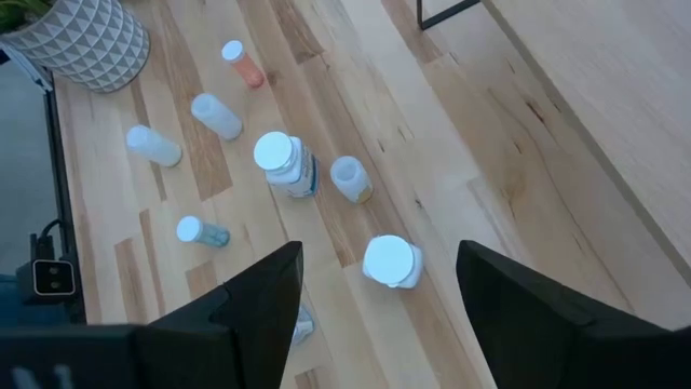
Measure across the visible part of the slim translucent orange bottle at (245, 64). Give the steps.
Actual size ≈ 6.2 cm
Edges: (226, 43), (261, 83)
Size in the image = √((261 - 226)² + (83 - 43)²) = 53 px
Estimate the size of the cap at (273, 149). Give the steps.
Actual size ≈ 3.8 cm
Edges: (273, 132), (273, 170)
Size in the image = 170 - 132 = 38 px
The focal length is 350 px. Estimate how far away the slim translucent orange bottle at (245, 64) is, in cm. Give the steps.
Depth = focal length × actual size / size in the image = 350 × 6.2 / 53 = 40.9 cm
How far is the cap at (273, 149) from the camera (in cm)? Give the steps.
Depth = focal length × actual size / size in the image = 350 × 3.8 / 38 = 35.0 cm
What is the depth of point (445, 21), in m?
0.423
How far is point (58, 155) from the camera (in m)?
0.508
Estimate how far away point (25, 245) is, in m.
0.468
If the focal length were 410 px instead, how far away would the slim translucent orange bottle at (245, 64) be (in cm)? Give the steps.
Depth = focal length × actual size / size in the image = 410 × 6.2 / 53 = 48.0 cm
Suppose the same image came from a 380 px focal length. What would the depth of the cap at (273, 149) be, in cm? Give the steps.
Depth = focal length × actual size / size in the image = 380 × 3.8 / 38 = 38.0 cm
